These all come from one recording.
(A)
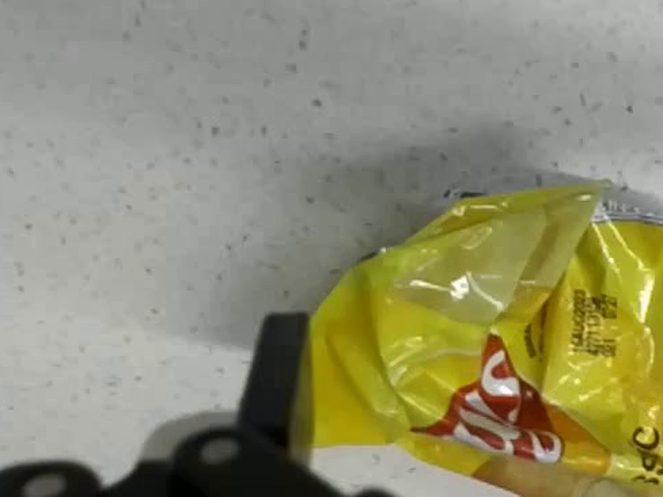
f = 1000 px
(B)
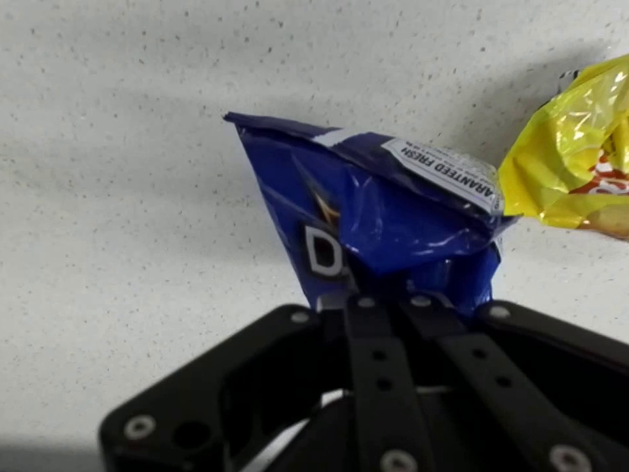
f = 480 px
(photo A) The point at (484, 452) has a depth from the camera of 10.8 inches.
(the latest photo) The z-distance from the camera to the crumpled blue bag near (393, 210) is 5.6 inches.
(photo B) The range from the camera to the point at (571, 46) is 10.5 inches.
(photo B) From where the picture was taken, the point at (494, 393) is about 3.6 inches away.
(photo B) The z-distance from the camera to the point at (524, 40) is 10.4 inches.
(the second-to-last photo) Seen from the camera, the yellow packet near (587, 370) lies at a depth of 10.5 inches.
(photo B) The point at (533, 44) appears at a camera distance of 10.4 inches.
